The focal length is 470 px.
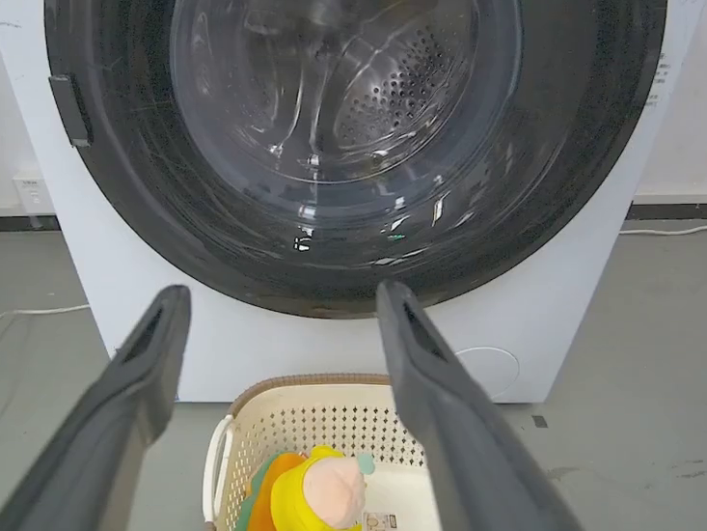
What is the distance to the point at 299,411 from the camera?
1.878 feet

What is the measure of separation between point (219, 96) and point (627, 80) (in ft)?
1.142

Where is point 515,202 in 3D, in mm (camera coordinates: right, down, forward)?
(145, -57, 451)

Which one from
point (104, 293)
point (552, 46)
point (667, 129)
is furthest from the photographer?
point (667, 129)

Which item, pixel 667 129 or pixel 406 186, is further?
pixel 667 129

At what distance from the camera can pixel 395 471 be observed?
0.617 meters

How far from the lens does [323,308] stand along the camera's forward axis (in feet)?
1.664

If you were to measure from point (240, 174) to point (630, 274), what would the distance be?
85.9 centimetres

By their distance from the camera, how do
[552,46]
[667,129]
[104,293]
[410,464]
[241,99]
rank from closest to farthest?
[552,46] < [241,99] < [104,293] < [410,464] < [667,129]

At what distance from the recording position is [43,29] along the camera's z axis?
349 millimetres

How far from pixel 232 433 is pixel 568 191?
0.414 meters

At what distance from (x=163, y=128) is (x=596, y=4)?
37.0 cm

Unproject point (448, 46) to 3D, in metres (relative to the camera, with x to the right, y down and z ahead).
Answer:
(0.083, -0.198, 0.437)

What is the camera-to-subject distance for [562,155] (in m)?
0.428

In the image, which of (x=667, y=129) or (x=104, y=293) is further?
(x=667, y=129)

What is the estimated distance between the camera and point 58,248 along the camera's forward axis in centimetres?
104.1

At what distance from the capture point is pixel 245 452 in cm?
53.4

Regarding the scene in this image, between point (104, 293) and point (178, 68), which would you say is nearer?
point (178, 68)

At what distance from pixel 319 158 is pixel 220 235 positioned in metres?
0.132

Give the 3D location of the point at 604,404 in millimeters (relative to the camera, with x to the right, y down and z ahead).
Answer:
(370, 208, 741)

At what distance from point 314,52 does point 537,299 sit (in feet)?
1.227

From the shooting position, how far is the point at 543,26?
391 millimetres

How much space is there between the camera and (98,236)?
489 millimetres
